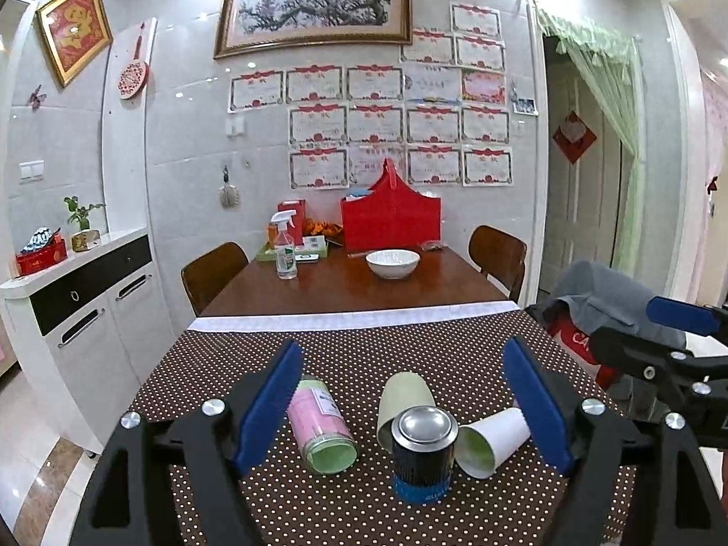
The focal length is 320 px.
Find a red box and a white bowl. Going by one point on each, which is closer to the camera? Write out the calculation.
Red box: at (393, 216), depth ≈ 127.1 cm
White bowl: at (393, 265), depth ≈ 91.5 cm
Depths: 91.5 < 127.1
Answer: white bowl
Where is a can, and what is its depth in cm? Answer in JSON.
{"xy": [425, 431], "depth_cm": 25.8}
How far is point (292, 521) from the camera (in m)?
0.237
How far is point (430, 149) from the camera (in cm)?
140.5
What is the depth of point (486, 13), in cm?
122.2
